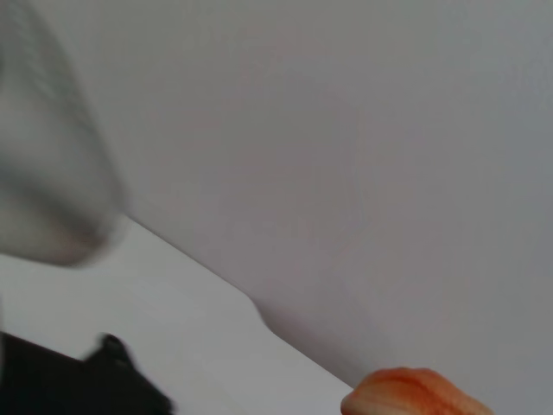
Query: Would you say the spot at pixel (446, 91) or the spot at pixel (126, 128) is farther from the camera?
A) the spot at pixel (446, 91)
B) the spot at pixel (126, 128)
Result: B)
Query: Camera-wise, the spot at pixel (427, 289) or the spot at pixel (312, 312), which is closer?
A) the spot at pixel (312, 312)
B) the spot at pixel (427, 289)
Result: B)
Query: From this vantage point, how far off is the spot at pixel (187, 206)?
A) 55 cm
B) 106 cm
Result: A)
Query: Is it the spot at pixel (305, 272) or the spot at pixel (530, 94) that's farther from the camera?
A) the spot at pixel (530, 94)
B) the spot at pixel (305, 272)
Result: B)
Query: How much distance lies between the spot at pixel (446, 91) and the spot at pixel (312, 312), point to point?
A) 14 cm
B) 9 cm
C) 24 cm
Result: C)
